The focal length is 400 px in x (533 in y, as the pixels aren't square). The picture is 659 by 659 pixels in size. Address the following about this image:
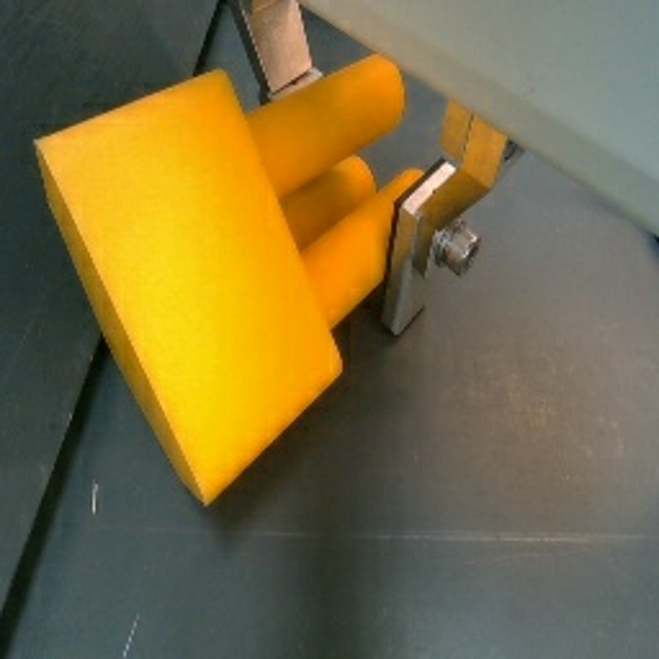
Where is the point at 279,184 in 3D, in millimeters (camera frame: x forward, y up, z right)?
(108, 30, -11)

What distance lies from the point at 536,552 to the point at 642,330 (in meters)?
0.08

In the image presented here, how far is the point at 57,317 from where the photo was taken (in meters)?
0.12

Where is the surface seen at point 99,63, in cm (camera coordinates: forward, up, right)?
(15.8, 8.0, -8.8)

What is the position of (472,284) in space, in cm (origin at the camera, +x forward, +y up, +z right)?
(15.0, 1.3, 5.6)

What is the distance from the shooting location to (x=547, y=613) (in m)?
0.10

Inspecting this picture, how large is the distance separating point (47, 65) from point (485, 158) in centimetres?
14.7

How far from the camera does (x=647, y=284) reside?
15.1 centimetres

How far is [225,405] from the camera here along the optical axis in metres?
0.09

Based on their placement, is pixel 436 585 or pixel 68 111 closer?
pixel 436 585

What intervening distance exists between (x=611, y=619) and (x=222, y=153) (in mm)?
126

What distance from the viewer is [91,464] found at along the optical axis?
0.384 feet

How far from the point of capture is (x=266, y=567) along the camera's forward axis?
105mm

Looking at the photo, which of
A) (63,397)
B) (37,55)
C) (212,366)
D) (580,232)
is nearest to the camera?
(212,366)

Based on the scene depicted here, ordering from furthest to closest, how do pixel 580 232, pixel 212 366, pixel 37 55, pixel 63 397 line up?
1. pixel 580 232
2. pixel 37 55
3. pixel 63 397
4. pixel 212 366

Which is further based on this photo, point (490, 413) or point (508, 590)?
point (490, 413)

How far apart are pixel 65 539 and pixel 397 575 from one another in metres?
0.09

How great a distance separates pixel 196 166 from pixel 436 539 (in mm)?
92

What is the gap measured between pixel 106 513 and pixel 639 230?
0.687 ft

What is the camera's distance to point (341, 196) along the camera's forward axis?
0.14 metres

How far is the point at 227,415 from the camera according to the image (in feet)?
0.28

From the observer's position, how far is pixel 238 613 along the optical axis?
0.10 m

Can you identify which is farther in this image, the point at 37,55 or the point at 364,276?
the point at 37,55
